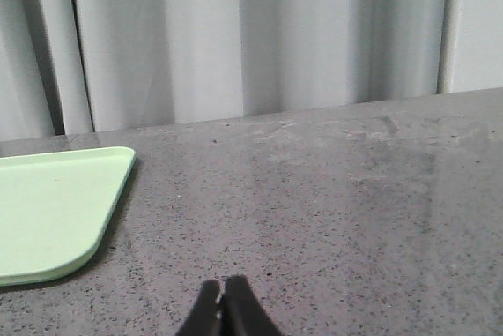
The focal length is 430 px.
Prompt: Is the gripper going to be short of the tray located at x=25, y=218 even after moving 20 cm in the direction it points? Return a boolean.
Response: True

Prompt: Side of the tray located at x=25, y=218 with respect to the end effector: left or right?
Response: left

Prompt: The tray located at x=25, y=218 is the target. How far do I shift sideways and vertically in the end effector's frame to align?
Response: Left: 18.0 cm, down: 8.7 cm

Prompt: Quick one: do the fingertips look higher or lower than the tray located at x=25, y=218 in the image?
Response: Lower

